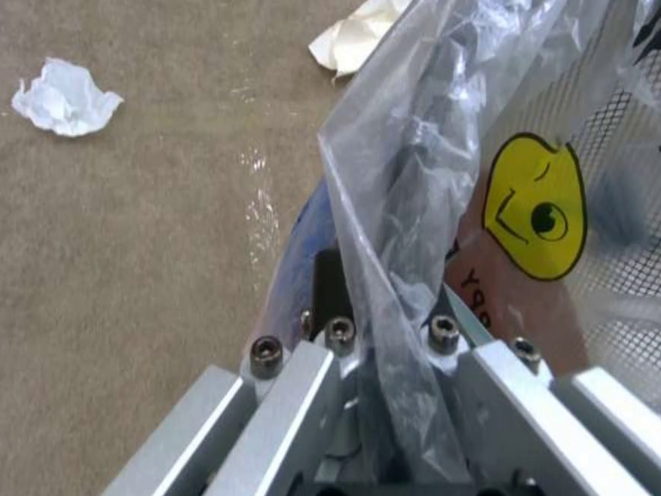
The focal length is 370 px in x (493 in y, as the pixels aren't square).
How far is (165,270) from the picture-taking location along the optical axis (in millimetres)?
436

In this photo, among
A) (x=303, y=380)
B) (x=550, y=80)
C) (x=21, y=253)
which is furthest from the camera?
(x=21, y=253)

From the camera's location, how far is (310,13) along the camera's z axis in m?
0.66

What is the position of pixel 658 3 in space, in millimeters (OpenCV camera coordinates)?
(114, -64, 126)

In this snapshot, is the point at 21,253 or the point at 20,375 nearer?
the point at 20,375

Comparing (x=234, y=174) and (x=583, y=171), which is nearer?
(x=583, y=171)

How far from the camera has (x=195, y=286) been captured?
1.440 feet

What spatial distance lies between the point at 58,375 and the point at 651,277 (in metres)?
0.48

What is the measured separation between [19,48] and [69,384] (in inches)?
13.96

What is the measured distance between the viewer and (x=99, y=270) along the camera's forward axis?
41.6 cm

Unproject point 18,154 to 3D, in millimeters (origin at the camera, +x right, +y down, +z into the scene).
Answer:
(-371, -83, 436)

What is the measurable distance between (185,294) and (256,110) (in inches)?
9.31

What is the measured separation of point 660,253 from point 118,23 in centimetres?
65.0

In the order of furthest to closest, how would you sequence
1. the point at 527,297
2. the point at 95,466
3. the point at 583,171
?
1. the point at 95,466
2. the point at 527,297
3. the point at 583,171

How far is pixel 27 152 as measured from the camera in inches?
17.29

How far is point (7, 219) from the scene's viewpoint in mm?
408

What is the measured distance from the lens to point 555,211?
0.19 m

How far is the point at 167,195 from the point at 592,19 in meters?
0.45

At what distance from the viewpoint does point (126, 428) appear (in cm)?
37.3

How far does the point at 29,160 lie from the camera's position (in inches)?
17.22

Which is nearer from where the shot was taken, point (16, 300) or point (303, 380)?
point (303, 380)

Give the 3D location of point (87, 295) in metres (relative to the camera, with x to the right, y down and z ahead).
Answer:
(-0.267, 0.039, 0.405)

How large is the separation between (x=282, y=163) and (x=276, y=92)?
10.2cm
